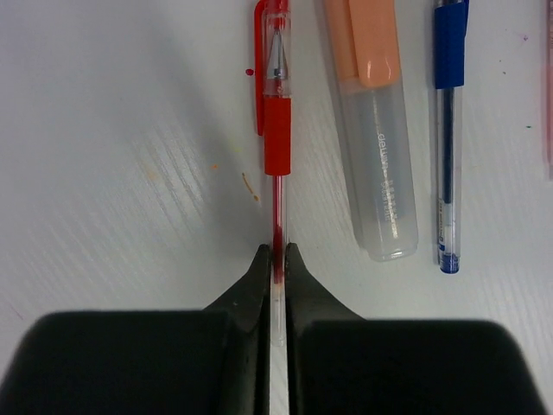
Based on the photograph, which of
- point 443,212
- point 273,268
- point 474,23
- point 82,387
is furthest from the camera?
point 443,212

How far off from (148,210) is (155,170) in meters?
0.017

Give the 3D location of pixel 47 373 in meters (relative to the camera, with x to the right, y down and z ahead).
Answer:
(-0.022, 0.016, 0.032)

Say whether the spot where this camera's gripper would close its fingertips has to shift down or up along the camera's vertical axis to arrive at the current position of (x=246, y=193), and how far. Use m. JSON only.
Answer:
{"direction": "up", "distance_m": 0.025}

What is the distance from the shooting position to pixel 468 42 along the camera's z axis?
13.5 centimetres

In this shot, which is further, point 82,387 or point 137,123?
point 137,123

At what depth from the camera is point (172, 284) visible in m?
0.153

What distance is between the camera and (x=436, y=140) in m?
0.146

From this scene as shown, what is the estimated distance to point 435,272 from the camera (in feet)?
0.546

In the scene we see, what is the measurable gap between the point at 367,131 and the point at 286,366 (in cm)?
10.4

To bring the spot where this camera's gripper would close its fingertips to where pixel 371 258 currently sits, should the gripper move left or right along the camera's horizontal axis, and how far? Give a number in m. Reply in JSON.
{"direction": "right", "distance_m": 0.044}

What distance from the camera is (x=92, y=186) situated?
0.136 metres

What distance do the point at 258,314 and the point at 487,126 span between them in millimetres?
132

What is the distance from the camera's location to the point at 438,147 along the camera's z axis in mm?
146

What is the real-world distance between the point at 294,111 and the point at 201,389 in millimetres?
118

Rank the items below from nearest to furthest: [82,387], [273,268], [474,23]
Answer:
[82,387] < [273,268] < [474,23]

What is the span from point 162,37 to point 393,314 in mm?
161

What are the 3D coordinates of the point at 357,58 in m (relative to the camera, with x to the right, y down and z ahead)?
(0.026, -0.052, 0.117)

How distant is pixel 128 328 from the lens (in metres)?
0.034

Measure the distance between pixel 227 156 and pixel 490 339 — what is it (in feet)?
0.388

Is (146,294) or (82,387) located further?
(146,294)

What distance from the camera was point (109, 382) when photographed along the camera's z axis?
3.1 centimetres

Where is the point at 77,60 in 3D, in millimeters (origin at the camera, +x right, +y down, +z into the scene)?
(-74, -54, 122)

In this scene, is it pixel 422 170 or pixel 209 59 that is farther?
pixel 422 170

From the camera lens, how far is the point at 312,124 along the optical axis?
0.453 ft

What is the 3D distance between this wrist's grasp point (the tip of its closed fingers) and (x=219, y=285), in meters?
0.032

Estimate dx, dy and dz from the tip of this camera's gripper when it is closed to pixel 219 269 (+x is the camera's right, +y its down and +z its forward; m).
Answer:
(-0.026, 0.009, 0.004)
